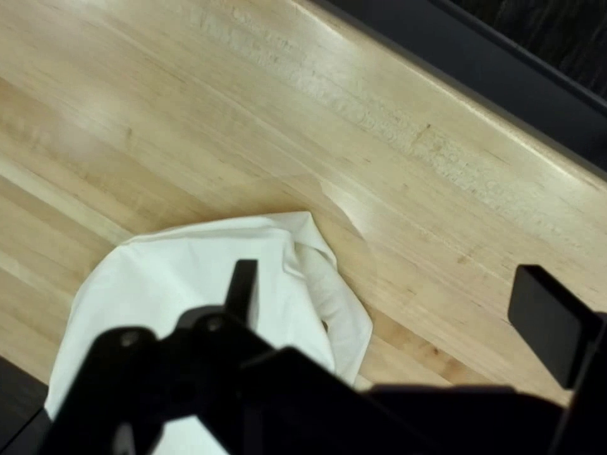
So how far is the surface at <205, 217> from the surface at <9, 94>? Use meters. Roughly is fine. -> 0.20 meters
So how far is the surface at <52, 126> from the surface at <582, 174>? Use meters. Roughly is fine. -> 0.42 meters
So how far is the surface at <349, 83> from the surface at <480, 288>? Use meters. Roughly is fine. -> 0.19 meters
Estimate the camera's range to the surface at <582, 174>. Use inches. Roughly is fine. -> 12 inches
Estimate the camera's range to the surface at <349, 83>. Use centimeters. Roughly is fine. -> 32 centimeters
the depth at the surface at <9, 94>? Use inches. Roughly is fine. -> 16 inches
